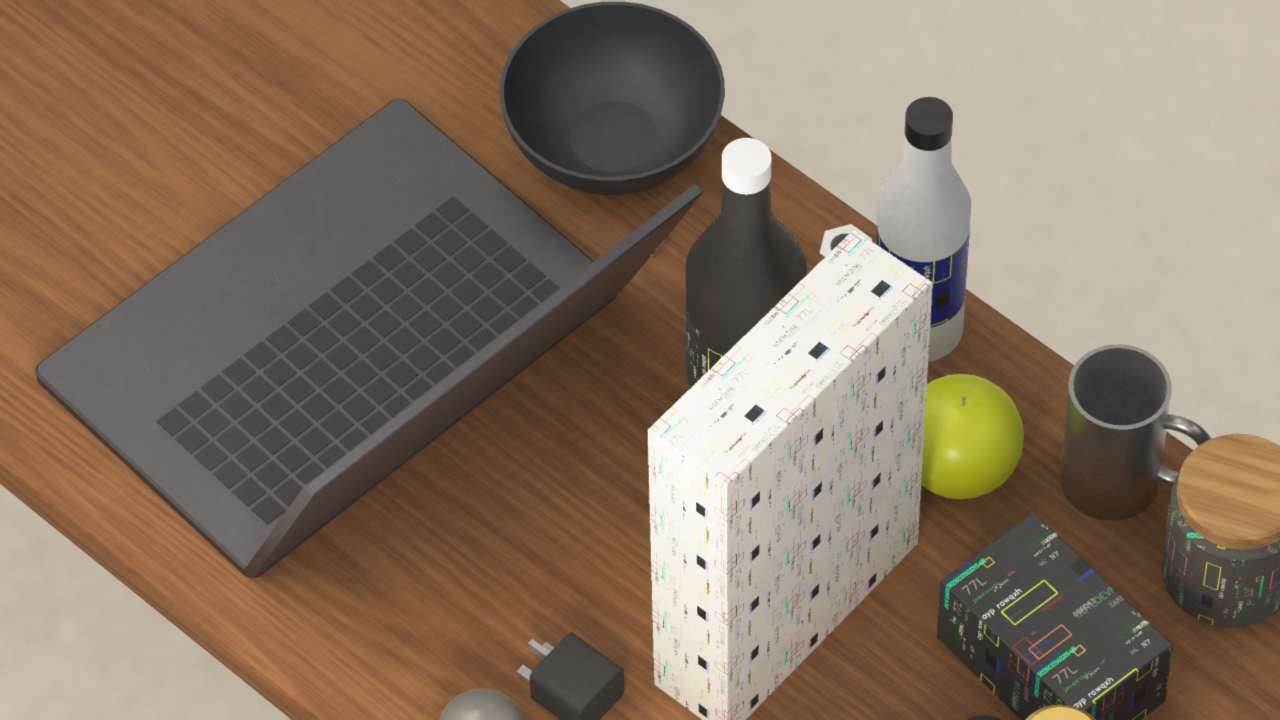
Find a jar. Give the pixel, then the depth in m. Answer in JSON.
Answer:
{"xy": [1226, 532], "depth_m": 3.098}

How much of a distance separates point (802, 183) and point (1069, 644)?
1.455 feet

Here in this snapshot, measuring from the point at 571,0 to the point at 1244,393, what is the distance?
2.363 feet

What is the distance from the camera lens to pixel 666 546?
3015 millimetres

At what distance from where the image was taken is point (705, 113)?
3.39 metres

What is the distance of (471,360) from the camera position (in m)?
3.07

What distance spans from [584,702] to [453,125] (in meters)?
0.49

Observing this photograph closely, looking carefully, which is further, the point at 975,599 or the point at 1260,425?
the point at 1260,425

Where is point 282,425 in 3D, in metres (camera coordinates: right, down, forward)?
(-0.234, 0.043, 3.267)

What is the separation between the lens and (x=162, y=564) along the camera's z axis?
3.22 meters

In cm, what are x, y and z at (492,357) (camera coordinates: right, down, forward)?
(-9.1, -0.2, 308.1)

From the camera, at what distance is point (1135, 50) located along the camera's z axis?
4.45m

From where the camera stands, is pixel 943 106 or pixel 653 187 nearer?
pixel 943 106

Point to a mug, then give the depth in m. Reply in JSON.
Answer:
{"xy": [1118, 432], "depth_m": 3.146}

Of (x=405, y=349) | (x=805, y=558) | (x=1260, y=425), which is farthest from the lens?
(x=1260, y=425)

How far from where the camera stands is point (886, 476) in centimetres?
310.6

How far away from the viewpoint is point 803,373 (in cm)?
294.5

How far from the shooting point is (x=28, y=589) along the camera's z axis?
163.43 inches

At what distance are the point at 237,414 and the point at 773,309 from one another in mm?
462
